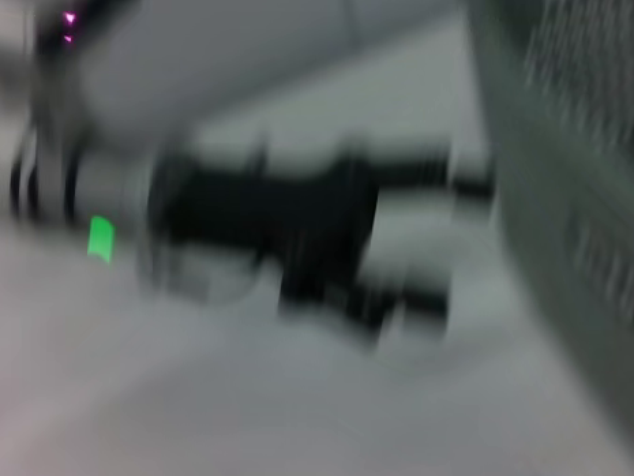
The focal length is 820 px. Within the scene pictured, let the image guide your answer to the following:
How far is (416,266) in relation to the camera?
579 mm

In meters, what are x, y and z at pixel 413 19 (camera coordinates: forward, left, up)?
(0.841, -0.100, 0.225)

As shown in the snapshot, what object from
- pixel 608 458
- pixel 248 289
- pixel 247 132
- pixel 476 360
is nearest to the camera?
pixel 608 458

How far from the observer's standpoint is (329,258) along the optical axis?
0.438 metres

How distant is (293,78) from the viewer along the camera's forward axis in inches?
34.08

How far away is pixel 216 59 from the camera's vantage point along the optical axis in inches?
32.62

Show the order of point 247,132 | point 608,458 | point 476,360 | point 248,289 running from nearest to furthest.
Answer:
point 608,458 < point 476,360 < point 248,289 < point 247,132

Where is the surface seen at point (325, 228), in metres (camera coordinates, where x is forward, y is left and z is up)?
(0.429, -0.004, 0.005)

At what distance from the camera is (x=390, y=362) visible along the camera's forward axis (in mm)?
515

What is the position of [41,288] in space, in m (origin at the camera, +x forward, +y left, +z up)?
(0.695, 0.228, -0.041)

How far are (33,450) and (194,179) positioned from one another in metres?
0.227

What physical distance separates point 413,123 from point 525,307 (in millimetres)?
272

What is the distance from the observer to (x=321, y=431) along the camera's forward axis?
0.487 meters

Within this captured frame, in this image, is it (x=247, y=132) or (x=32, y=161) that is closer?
(x=32, y=161)

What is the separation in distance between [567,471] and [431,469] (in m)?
0.070

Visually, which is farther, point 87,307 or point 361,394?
point 87,307

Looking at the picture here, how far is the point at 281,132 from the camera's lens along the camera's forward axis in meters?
0.798

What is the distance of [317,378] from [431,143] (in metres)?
0.269

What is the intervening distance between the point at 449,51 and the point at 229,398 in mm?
464

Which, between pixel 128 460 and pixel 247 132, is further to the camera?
pixel 247 132

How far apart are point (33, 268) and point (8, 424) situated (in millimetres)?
188

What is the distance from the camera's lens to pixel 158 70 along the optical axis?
2.697 ft

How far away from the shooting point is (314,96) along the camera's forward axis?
0.840m
